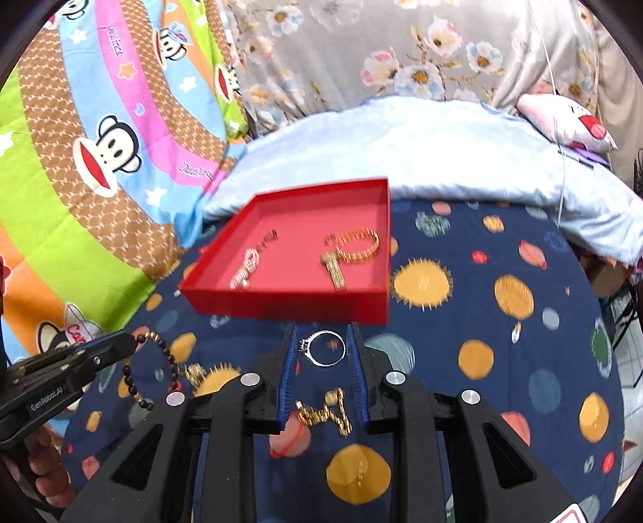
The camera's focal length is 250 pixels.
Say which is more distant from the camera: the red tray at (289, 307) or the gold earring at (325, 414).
the red tray
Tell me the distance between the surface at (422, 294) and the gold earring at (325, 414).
15.2 cm
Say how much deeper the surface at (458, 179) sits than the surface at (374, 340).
13.2 cm
